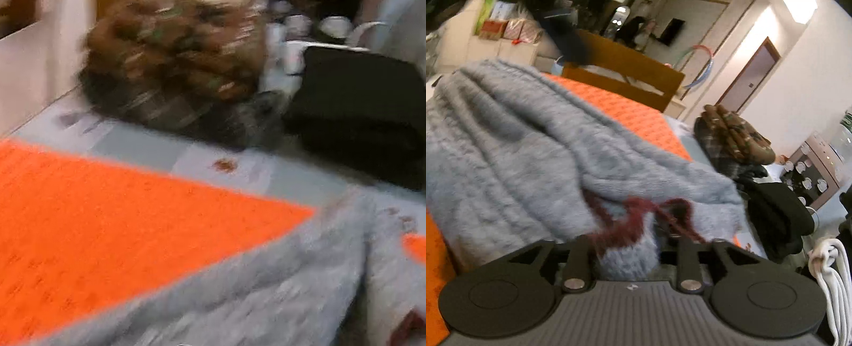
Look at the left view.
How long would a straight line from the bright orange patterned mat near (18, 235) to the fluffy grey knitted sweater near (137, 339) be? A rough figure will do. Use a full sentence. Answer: Measured in 3D, the distance from the bright orange patterned mat near (18, 235) to the fluffy grey knitted sweater near (137, 339) is 0.18 meters.
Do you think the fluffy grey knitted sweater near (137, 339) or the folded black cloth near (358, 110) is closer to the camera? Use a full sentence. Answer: Between the folded black cloth near (358, 110) and the fluffy grey knitted sweater near (137, 339), the nearer to the camera turns out to be the fluffy grey knitted sweater.
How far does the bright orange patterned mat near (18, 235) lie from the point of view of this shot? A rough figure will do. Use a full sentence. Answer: The bright orange patterned mat near (18, 235) appears at a camera distance of 0.39 meters.
